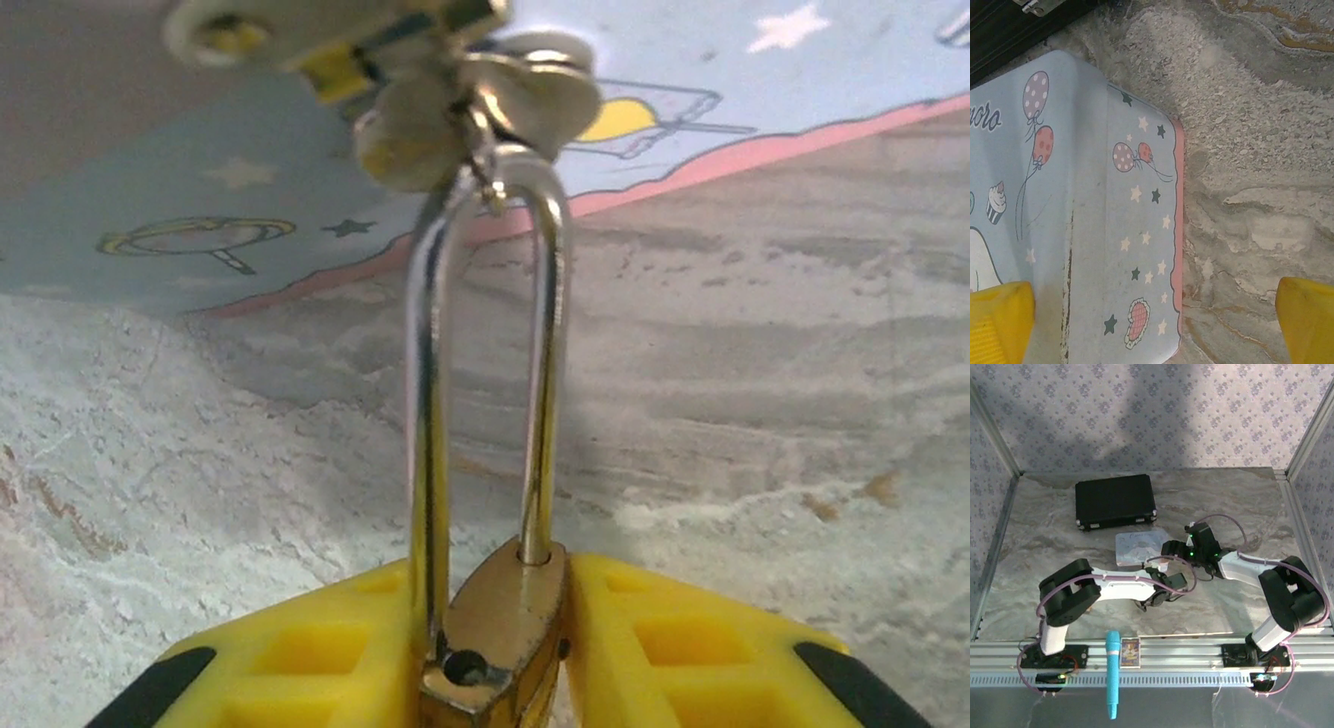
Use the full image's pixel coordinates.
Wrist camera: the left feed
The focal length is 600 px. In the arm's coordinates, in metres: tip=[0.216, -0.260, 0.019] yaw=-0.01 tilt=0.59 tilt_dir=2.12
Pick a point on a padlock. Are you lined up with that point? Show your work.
Padlock: pixel (493, 654)
Spot straight below the gripper: (500, 588)
Gap right in the image ≈ 0.009 m
Gap up in the image ≈ 0.002 m
Image right, in the arm's axes = (cos(yaw), sin(yaw)) = (cos(-0.01), sin(-0.01)) = (1.000, -0.010)
Image up, in the arm's axes = (-sin(yaw), cos(yaw)) = (0.010, 1.000)
Move = gap right × image right + gap up × image up = 0.009 × (1.000, -0.010) + 0.002 × (0.010, 1.000) = (0.009, 0.002) m
Target = tip + move = (0.216, -0.260) + (0.009, 0.002) = (0.225, -0.258) m
Distance to move = √(0.009² + 0.002²) = 0.009 m
Lined up (within 0.02 m)? 0.009 < 0.02, so yes
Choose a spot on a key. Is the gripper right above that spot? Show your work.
Key: pixel (486, 99)
Spot straight below the gripper: (500, 588)
Gap right in the image ≈ 0.014 m, ignoring height (the point only appears left of the landing spot because of the viewpoint)
Gap up in the image ≈ 0.056 m
Image right, in the arm's axes = (cos(yaw), sin(yaw)) = (cos(-0.01), sin(-0.01)) = (1.000, -0.010)
Image up, in the arm's axes = (-sin(yaw), cos(yaw)) = (0.010, 1.000)
Move = gap right × image right + gap up × image up = 0.014 × (1.000, -0.010) + 0.056 × (0.010, 1.000) = (0.015, 0.056) m
Target = tip + move = (0.216, -0.260) + (0.015, 0.056) = (0.231, -0.204) m
Distance to move = √(0.015² + 0.056²) = 0.058 m
Lined up (within 0.02 m)? 0.058 ≥ 0.02, so no
